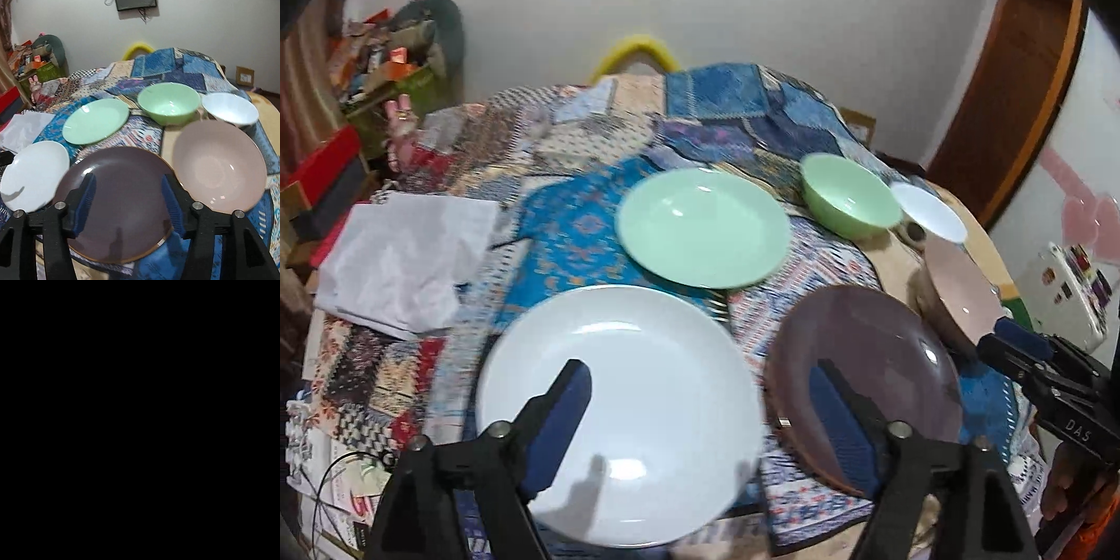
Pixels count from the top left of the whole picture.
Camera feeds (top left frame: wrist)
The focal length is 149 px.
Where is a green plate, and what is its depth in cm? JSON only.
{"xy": [96, 121], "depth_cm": 39.4}
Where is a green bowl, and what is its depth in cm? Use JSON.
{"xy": [169, 104], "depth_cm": 37.7}
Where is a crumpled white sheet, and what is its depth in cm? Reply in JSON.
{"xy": [24, 128], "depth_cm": 69.2}
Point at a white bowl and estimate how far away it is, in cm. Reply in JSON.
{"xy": [230, 109], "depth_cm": 31.2}
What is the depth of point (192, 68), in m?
0.608
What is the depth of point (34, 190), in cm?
25.4
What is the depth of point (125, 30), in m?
1.253
